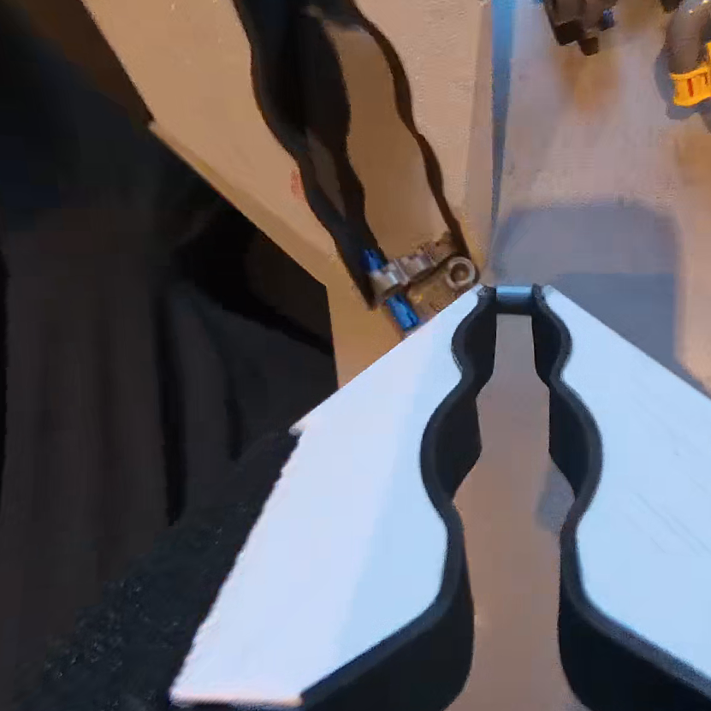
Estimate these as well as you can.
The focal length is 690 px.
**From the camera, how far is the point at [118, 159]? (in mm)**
316

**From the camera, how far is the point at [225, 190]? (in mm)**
160

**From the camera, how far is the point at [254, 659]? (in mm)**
70

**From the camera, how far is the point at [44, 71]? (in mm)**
319

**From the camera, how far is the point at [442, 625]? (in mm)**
69

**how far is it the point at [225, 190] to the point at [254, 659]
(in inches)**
4

